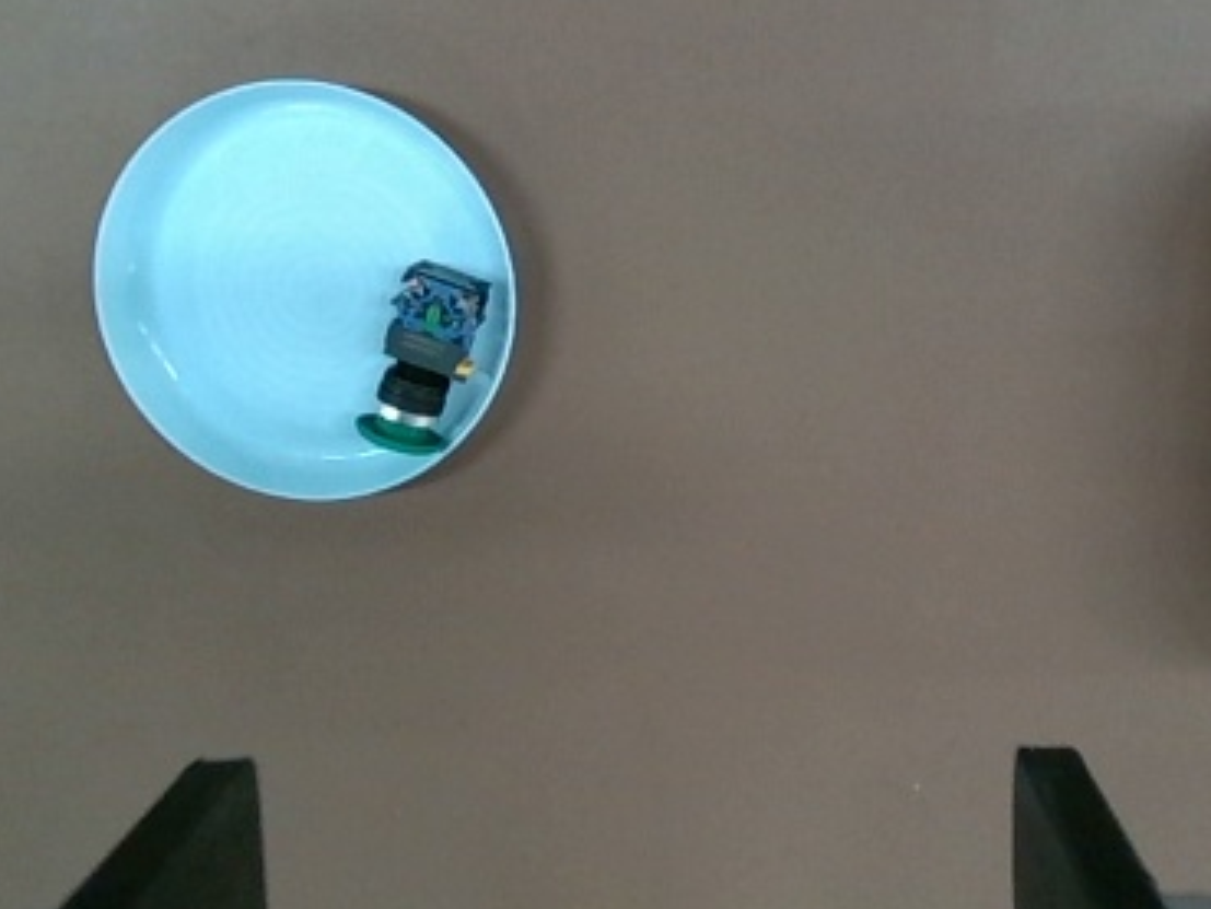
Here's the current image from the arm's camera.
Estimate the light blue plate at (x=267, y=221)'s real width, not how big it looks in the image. Approx. 18.3 cm.
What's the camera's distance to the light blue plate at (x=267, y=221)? Approx. 56.0 cm.
